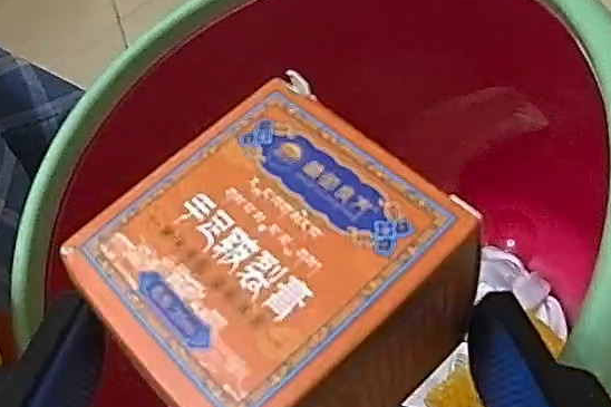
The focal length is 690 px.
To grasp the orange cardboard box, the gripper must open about 5.0 centimetres.
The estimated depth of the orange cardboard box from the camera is 9.5 centimetres.
